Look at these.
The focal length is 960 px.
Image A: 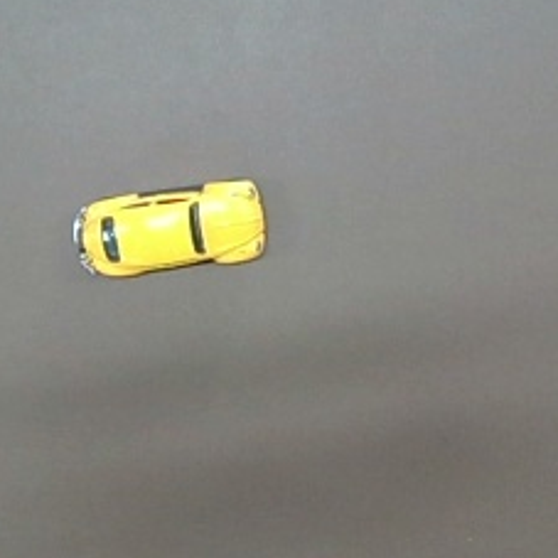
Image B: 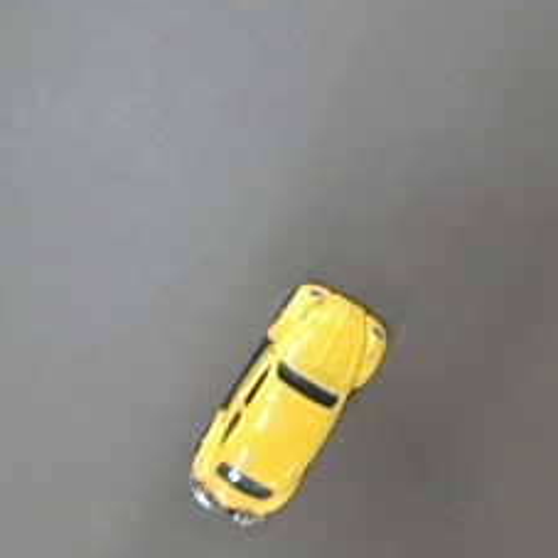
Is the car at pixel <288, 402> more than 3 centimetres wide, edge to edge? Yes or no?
yes
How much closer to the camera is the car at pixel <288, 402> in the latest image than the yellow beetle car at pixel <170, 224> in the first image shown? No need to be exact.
14 centimetres
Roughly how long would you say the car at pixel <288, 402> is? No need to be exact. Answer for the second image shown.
11 centimetres
